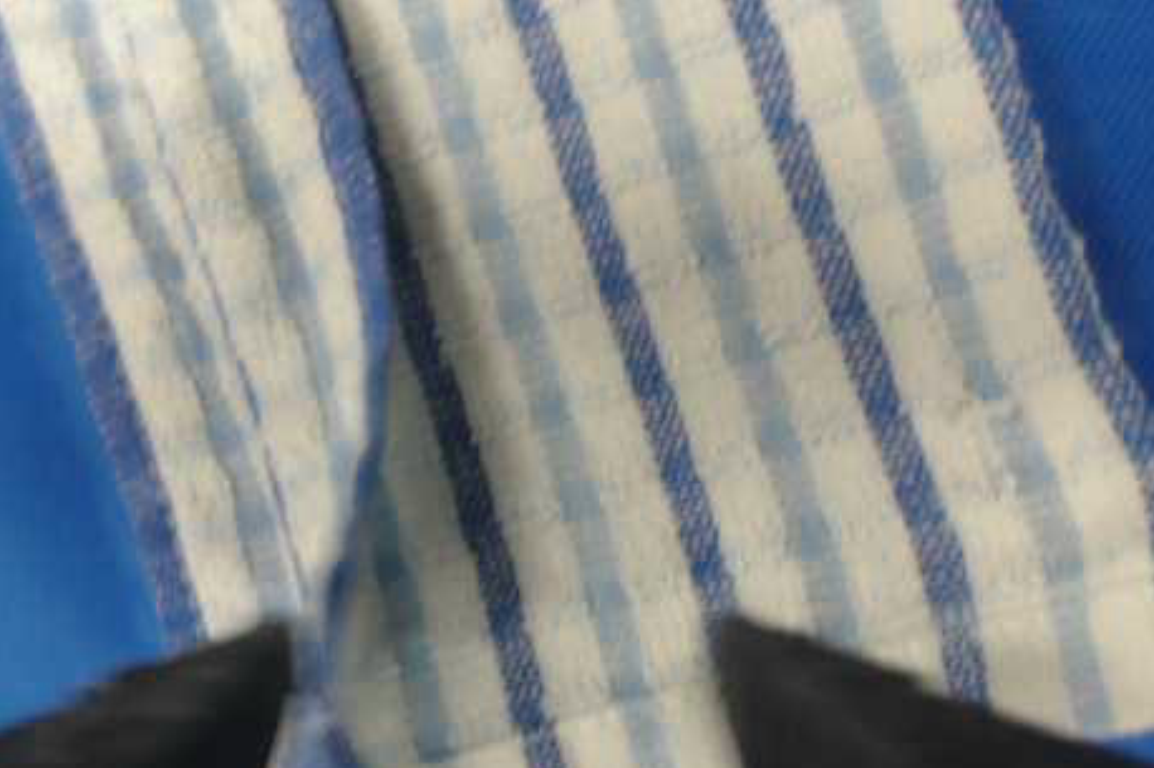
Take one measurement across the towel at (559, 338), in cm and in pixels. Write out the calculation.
Physical size ≈ 12.8 cm
Opposite edges: (113, 452), (1060, 211)
Size in pixels = √((1060 - 113)² + (452 - 211)²) = 977 px
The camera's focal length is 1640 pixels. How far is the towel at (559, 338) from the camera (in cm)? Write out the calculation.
Distance from the camera = focal length × physical size / size in pixels = 1640 × 12.8 / 977 = 21.5 cm
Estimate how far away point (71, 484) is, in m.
0.23
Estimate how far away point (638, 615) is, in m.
0.22
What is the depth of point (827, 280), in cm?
21.0
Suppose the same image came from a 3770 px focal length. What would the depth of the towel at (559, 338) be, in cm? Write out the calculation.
Distance from the camera = focal length × physical size / size in pixels = 3770 × 12.8 / 977 = 49.4 cm
